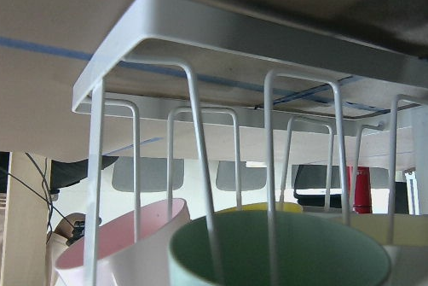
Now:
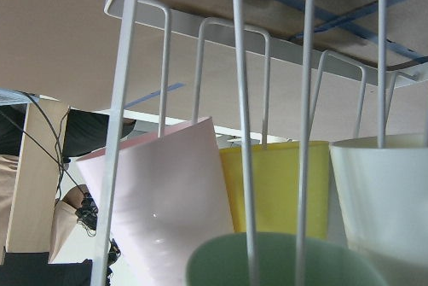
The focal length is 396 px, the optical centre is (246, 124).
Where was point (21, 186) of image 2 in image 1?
[11, 228]
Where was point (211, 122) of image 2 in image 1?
[185, 210]
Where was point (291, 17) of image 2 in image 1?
[254, 95]
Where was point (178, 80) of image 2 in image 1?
[156, 136]
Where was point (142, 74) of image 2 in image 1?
[120, 135]
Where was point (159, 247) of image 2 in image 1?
out of view
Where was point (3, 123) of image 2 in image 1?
out of view
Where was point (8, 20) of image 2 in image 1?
out of view
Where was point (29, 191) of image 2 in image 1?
[19, 232]
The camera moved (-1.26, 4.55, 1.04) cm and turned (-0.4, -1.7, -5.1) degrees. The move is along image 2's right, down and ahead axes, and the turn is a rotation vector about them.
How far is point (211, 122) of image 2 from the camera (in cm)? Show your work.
In image 1: (185, 210)
Lens distortion: small
Corrected for the turn = (185, 210) rotated by (0.4, 1.7, 5.1) degrees = (190, 202)
Parallax in y = 202 − 122 = 80 px
Pixels from centre = 202 − 124 = 78 px
Depth = (focal length × move down − pixels from centre × move ahead) ÷ parallax = (396 × 4.55 − 78 × 1.04) ÷ 80 = (1801.8 − 81.12) ÷ 80 = 1720.68 ÷ 80 = 21.5 cm
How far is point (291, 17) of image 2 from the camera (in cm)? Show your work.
In image 1: (254, 95)
Lens distortion: small
Corrected for the turn = (254, 95) rotated by (0.4, 1.7, 5.1) degrees = (268, 94)
Parallax in y = 94 − 17 = 77 px
Pixels from centre = 94 − 124 = -30 px
Depth = (focal length × move down − pixels from centre × move ahead) ÷ parallax = (396 × 4.55 − (-30) × 1.04) ÷ 77 = (1801.8 − (-31.2)) ÷ 77 = 1833 ÷ 77 = 23.8 cm
